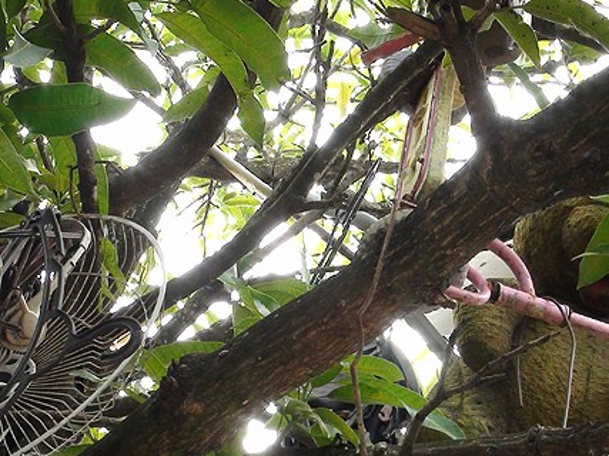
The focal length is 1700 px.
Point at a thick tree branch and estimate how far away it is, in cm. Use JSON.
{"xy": [311, 171], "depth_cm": 231.0}
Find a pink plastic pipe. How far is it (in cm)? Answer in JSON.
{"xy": [541, 305], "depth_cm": 244.2}
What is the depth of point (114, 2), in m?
2.035
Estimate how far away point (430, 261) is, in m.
1.873
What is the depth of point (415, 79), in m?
2.077
